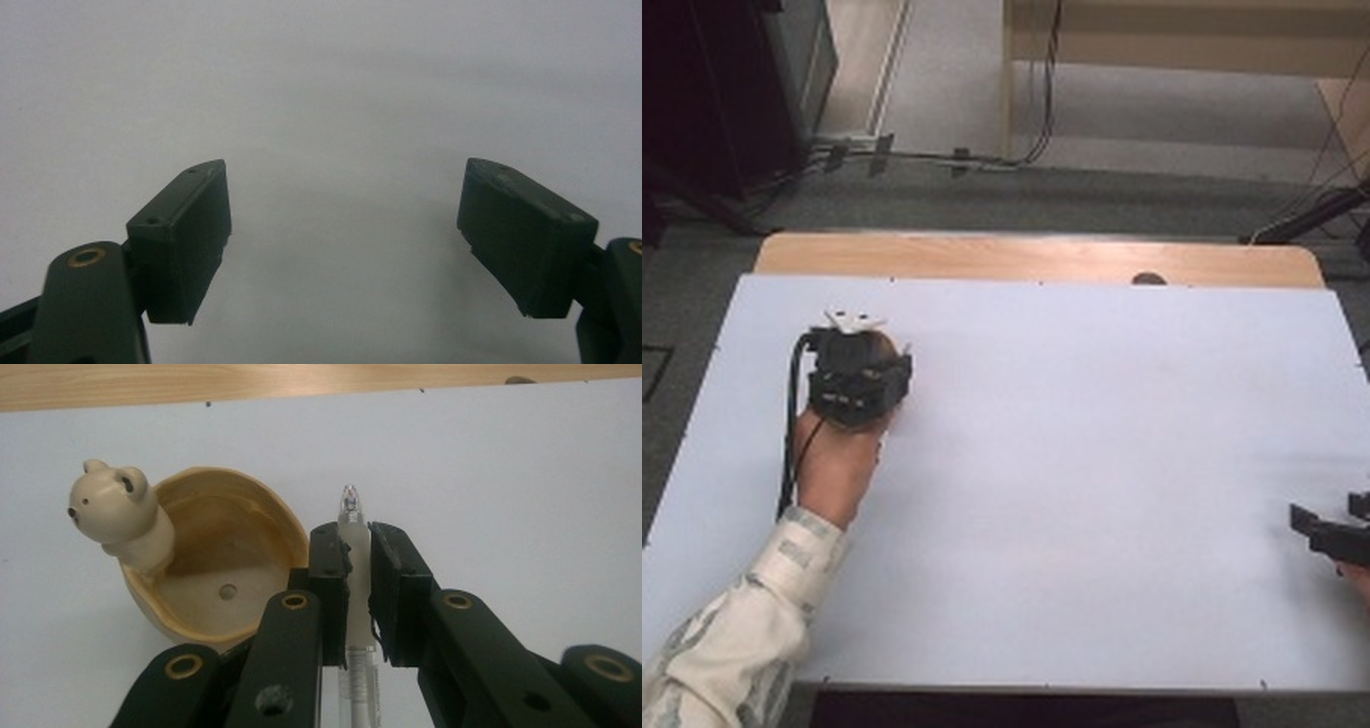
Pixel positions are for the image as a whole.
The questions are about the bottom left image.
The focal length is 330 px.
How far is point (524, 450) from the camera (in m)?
0.293
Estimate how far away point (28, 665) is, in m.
0.166
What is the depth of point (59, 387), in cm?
29.7
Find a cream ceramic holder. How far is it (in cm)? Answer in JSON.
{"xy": [210, 563], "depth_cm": 19.4}
